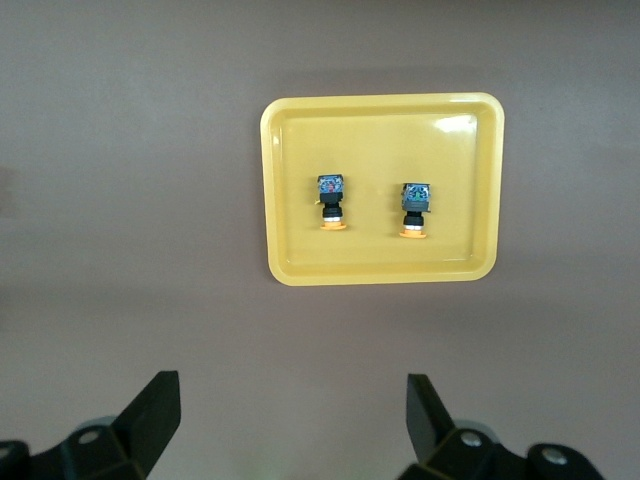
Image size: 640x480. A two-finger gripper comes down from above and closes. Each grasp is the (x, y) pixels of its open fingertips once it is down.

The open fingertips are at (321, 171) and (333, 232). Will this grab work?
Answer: Yes

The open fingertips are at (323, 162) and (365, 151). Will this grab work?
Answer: No

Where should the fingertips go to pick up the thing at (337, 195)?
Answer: [[313, 203], [349, 200]]

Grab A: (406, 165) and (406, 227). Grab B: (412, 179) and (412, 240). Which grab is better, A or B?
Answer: B

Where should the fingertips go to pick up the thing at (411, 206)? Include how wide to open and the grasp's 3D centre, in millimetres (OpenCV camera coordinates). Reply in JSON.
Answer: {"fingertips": [[393, 210], [431, 210]], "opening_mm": 56, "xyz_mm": [132, -46, 569]}

